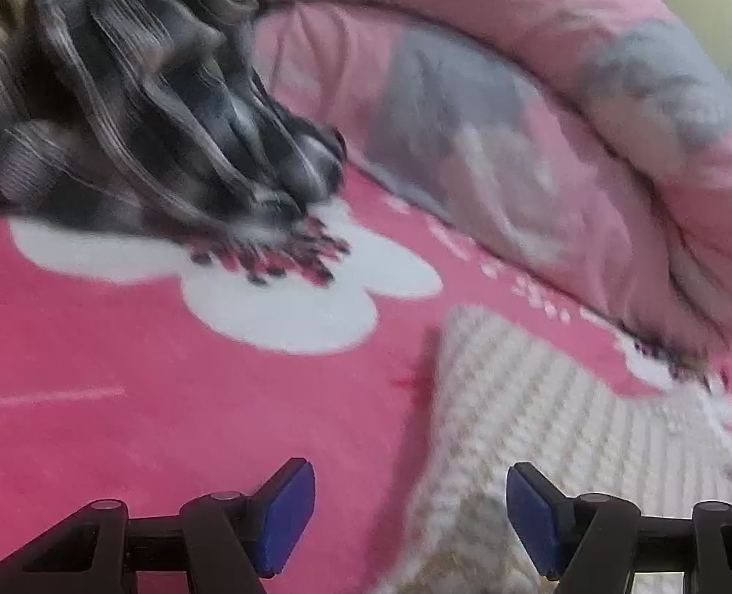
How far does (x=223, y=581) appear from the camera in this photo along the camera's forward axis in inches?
2.84

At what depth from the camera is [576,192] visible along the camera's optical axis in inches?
18.72

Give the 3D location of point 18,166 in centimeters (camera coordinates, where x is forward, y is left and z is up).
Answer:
(19.7, 15.1, 5.9)

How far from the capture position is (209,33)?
25.0 cm

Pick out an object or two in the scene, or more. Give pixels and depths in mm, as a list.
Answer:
- crumpled dark plaid garment (133, 107): 221 mm
- pink flowered blanket (82, 391): 162 mm

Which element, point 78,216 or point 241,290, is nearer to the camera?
point 78,216

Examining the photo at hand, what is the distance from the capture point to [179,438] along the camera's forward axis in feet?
0.552

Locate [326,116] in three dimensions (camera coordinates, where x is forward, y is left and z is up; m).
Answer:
(0.517, 0.040, 0.178)

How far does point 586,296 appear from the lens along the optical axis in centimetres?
50.3

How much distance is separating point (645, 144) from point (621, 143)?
1.04 inches

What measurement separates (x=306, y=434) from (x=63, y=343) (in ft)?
0.320

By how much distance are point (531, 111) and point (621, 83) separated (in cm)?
9.1

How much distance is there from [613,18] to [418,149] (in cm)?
23.1

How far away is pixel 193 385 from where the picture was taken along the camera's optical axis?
0.193 m

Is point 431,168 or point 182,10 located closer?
point 182,10

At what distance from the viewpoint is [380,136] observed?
1.661ft

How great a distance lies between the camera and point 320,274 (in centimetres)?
31.2

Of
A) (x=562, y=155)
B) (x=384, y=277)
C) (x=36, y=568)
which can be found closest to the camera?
(x=36, y=568)
